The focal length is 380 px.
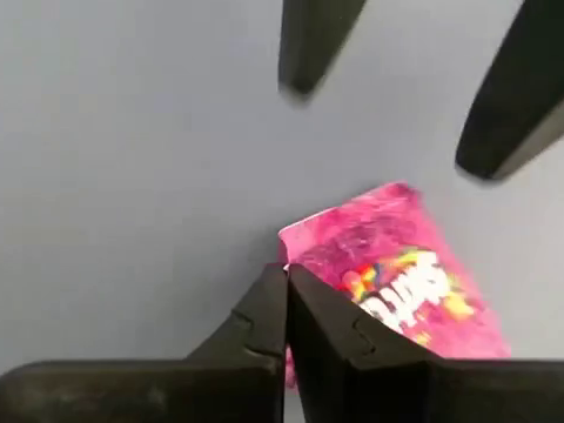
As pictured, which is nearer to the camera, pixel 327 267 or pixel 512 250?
pixel 327 267

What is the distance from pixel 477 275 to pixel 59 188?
5.94 inches

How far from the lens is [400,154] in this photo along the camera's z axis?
0.149 meters

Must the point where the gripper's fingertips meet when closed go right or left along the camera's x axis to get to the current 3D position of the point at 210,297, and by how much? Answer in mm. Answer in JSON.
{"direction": "left", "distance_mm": 24}

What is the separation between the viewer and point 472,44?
17.1cm

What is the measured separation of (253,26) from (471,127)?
8.4cm

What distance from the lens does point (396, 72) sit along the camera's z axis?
6.08 inches

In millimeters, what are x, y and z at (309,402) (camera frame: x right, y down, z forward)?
(6, 39, 78)

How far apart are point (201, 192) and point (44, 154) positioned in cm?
4.7

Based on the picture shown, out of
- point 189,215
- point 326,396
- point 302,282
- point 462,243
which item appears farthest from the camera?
point 462,243

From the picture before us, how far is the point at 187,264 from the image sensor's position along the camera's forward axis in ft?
0.376

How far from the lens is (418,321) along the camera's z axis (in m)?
0.122

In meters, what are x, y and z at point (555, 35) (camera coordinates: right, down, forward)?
(0.057, -0.037, 0.084)

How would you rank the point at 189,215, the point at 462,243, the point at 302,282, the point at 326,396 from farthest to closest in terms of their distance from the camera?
the point at 462,243, the point at 189,215, the point at 302,282, the point at 326,396

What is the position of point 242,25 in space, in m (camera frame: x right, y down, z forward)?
(-0.014, -0.066, 0.134)

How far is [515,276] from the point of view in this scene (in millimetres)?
159

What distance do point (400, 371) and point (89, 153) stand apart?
103mm

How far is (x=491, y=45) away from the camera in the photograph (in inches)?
6.89

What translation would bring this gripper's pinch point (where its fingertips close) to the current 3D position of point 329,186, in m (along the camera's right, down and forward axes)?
(0.015, -0.028, 0.026)

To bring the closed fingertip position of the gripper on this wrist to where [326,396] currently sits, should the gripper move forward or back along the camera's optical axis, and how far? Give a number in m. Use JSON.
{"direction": "back", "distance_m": 0.041}

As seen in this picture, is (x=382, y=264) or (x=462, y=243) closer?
(x=382, y=264)

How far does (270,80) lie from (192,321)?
0.086 metres

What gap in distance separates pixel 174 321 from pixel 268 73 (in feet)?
0.294

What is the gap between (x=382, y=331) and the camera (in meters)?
0.069

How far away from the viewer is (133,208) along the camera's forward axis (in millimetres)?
111

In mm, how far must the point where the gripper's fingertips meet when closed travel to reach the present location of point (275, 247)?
18
